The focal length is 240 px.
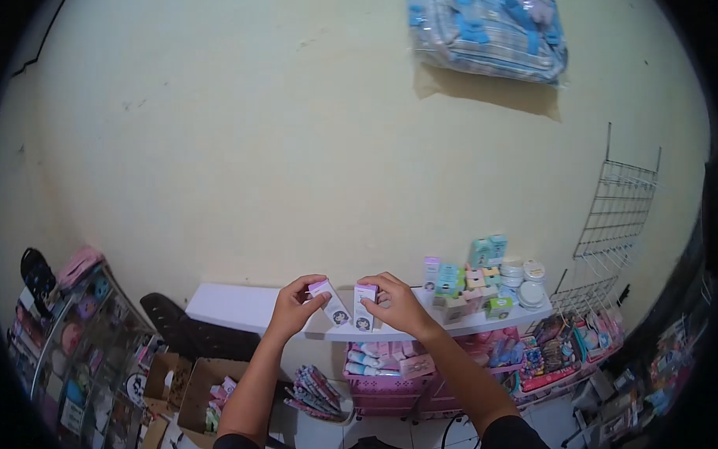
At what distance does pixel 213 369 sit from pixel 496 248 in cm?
126.7

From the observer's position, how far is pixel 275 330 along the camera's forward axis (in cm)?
38.4

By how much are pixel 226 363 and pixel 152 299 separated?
0.521 m

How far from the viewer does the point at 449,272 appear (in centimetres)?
58.8

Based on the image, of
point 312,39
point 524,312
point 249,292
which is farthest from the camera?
point 249,292

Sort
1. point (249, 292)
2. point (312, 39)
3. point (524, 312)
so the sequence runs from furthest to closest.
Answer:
point (249, 292) → point (524, 312) → point (312, 39)

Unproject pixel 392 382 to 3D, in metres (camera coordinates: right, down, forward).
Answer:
(0.146, 0.683, 0.872)

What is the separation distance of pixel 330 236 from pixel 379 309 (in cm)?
28.6

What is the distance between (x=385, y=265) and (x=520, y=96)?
55.5cm

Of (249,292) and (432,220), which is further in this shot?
(249,292)

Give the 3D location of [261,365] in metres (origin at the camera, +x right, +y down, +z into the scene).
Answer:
(-0.167, 0.247, 0.341)

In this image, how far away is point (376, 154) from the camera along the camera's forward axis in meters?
0.539

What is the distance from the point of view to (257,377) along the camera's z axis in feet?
1.079

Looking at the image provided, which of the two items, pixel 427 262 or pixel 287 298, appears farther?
pixel 427 262

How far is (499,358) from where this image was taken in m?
0.604

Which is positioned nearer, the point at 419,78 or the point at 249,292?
the point at 419,78

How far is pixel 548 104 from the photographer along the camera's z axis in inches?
14.63

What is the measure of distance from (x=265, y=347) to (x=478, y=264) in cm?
53.9

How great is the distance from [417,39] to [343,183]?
14.78 inches

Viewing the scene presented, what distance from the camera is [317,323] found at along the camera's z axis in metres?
0.664

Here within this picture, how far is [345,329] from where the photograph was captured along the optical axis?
58.6 cm

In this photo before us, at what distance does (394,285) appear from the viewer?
412mm

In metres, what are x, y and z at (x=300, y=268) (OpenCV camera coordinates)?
(-0.169, 0.129, 0.685)
